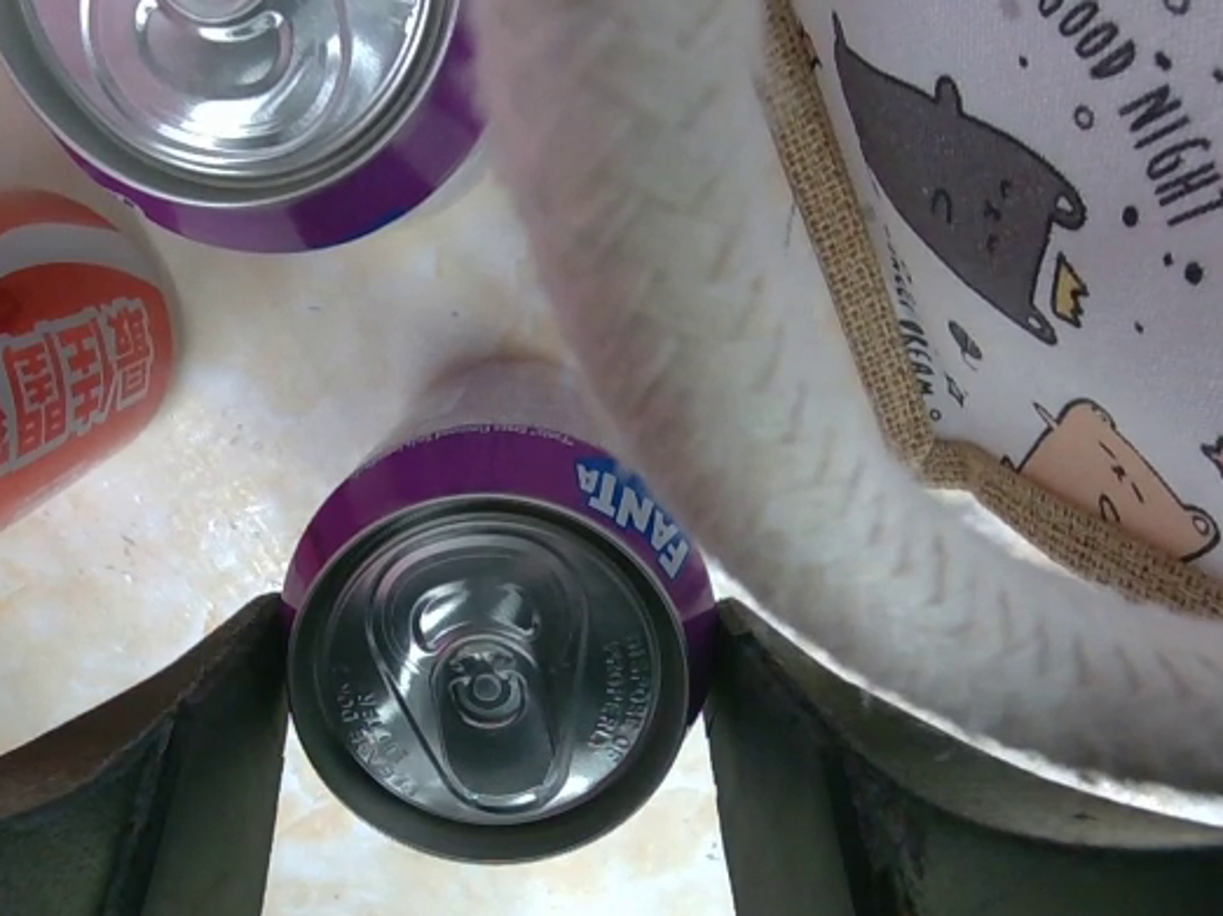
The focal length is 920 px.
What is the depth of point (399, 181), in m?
0.11
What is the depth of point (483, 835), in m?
0.13
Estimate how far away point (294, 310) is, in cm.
22.1
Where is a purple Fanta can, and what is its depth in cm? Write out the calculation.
Location: (268, 94)
Opposite edges: (29, 98), (469, 98)
Apparent size = 469 − 29 = 440 px
Actual size ≈ 5.0 cm
Depth = focal length × actual size ÷ apparent size = 920 × 5.0 ÷ 440 = 10.5 cm
